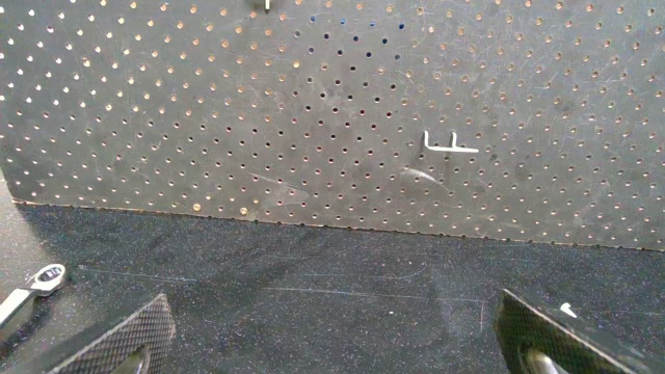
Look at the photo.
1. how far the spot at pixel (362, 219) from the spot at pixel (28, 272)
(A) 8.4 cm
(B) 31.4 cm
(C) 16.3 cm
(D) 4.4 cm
(B)
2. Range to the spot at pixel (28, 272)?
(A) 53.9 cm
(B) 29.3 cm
(B)
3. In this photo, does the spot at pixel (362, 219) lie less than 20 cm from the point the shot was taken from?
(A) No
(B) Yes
(A)
